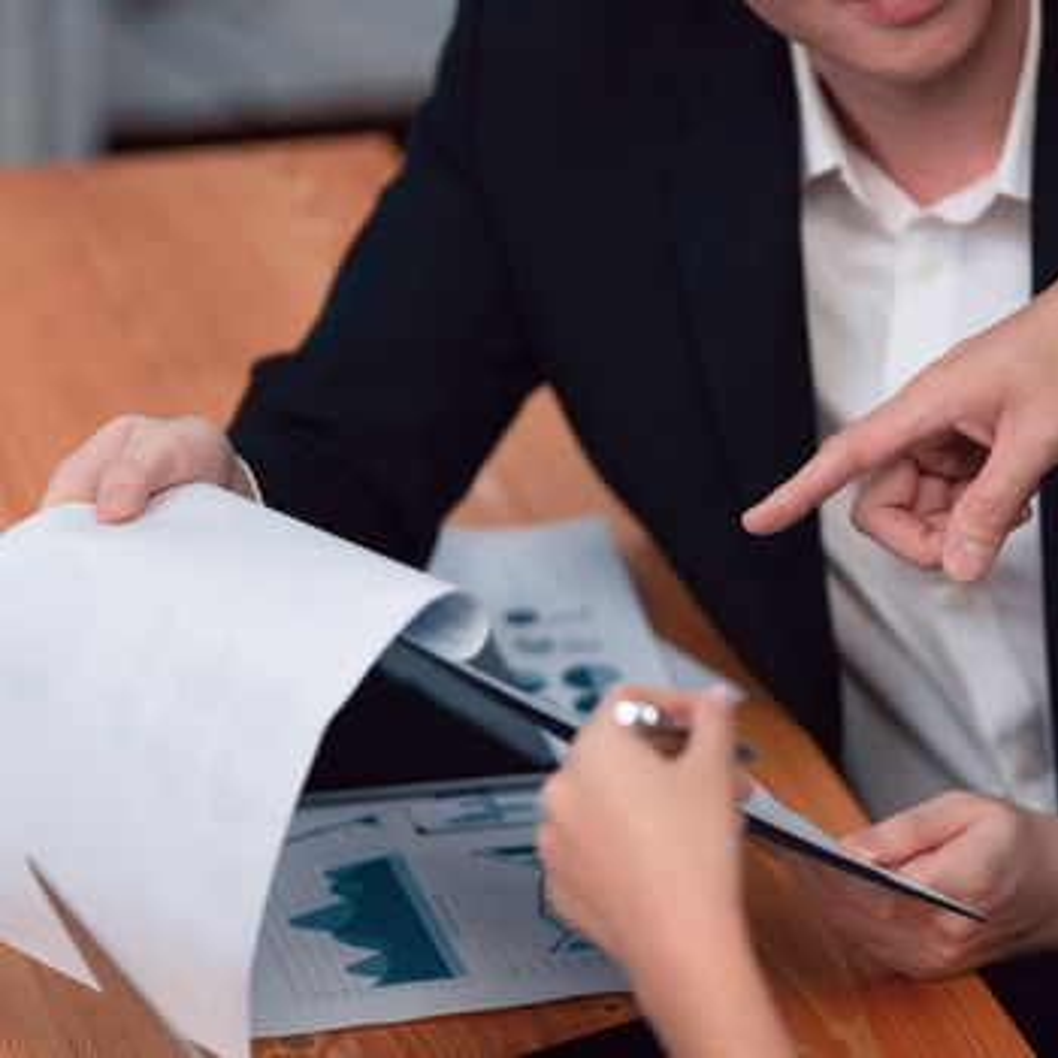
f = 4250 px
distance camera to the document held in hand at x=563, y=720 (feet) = 5
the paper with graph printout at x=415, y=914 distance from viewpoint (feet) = 6
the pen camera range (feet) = 5
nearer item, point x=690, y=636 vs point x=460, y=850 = point x=460, y=850
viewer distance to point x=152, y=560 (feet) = 5
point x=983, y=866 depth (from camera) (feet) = 6
